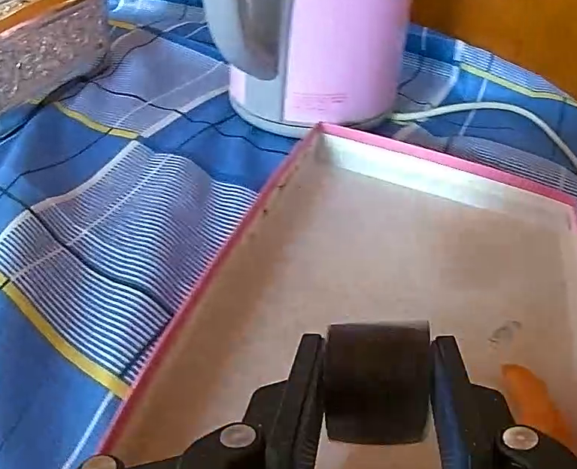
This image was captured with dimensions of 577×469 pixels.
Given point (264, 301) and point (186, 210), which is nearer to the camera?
point (264, 301)

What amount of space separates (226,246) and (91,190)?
0.14 metres

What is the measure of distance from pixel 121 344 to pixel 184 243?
73 millimetres

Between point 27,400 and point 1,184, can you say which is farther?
point 1,184

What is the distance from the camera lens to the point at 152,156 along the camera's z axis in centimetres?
32.0

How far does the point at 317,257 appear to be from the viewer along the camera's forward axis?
25.4cm

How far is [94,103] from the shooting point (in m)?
0.38

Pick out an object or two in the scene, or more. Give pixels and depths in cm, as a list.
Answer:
- dark cylinder (376, 380): 10.8 cm

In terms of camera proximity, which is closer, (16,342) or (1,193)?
(16,342)

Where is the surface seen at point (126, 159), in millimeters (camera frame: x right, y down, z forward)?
(-119, -53, 318)

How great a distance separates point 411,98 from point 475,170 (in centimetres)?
15.6

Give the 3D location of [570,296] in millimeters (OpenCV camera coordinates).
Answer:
(160, 37, 229)

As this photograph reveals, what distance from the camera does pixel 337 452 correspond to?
0.17 meters

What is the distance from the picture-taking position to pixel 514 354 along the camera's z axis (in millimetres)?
208

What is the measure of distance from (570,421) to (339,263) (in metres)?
0.15

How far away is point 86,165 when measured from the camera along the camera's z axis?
315 mm

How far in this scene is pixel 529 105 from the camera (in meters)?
0.43

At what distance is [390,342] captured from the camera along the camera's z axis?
114 mm
